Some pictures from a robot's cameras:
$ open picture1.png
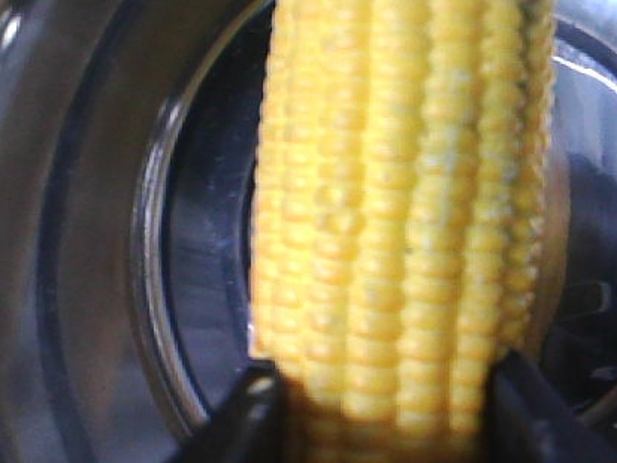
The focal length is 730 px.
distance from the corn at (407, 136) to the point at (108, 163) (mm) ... 142
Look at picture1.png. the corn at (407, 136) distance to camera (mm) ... 98
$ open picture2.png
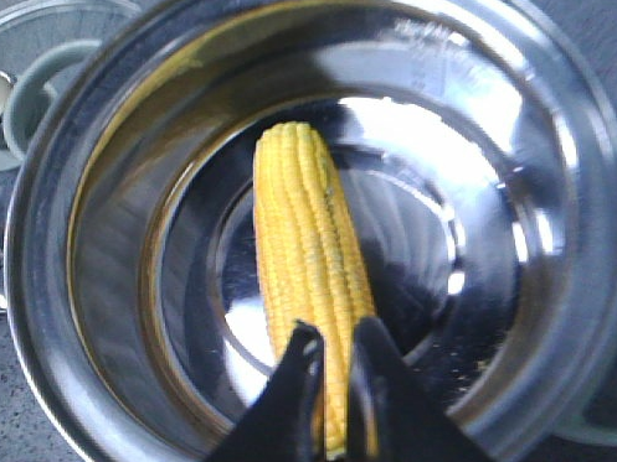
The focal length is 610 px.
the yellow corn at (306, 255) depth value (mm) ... 267
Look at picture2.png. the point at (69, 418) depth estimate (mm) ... 227
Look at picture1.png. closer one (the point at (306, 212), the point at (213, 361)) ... point at (306, 212)
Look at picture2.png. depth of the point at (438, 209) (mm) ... 316
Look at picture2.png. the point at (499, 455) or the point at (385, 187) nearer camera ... point at (499, 455)
